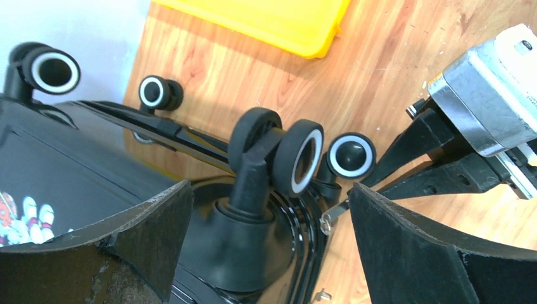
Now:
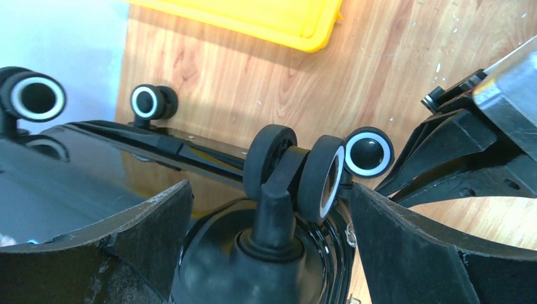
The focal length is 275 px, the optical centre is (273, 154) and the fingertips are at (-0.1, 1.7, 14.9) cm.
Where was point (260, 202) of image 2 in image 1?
[240, 168]
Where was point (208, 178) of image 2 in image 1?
[200, 160]
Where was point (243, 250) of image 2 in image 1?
[220, 210]
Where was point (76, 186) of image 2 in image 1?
[79, 146]
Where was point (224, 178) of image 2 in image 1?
[214, 159]
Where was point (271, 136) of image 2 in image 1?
[257, 114]
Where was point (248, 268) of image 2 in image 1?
[222, 225]
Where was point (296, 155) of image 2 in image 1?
[277, 134]
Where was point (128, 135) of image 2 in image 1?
[132, 115]
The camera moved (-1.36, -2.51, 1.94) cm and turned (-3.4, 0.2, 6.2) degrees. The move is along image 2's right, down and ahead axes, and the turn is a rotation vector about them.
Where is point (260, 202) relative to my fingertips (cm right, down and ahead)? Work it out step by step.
In image 1: (240, 168)
Lens distortion: small
Corrected for the turn = (240, 168) rotated by (3.4, -0.2, -6.2) degrees = (240, 155)
Parallax in y = 155 - 202 = -47 px
Pixels from centre = 155 - 154 = 1 px
Depth = (focal length * move down - pixels from centre * move ahead) / parallax = (275 * (-2.51) - 1 * 1.94) / (-47) = (-690.25 - 1.94) / (-47) = -692.19 / (-47) = 14.7 cm
Right of the camera = (x - centre x) * depth / focal length = (260 - 273) * 14.7 / 275 = -0.7 cm
Down from the camera = (y - centre y) * depth / focal length = (202 - 154) * 14.7 / 275 = 2.6 cm
Offset = (right, down, depth) - fingertips = (-0.7, 2.6, 14.7) - (-0.1, 1.7, 14.9) = (-0.6, 0.9, -0.2) cm
Between the fingers? yes
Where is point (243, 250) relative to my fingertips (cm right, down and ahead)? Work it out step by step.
In image 1: (220, 210)
Lens distortion: small
Corrected for the turn = (220, 210) rotated by (3.4, -0.2, -6.2) degrees = (225, 199)
Parallax in y = 199 - 250 = -51 px
Pixels from centre = 199 - 154 = 45 px
Depth = (focal length * move down - pixels from centre * move ahead) / parallax = (275 * (-2.51) - 45 * 1.94) / (-51) = (-690.25 - 87.3) / (-51) = -777.55 / (-51) = 15.2 cm
Right of the camera = (x - centre x) * depth / focal length = (243 - 273) * 15.2 / 275 = -1.7 cm
Down from the camera = (y - centre y) * depth / focal length = (250 - 154) * 15.2 / 275 = 5.3 cm
Offset = (right, down, depth) - fingertips = (-1.7, 5.3, 15.2) - (-0.1, 1.7, 14.9) = (-1.6, 3.6, 0.3) cm
Between the fingers? no
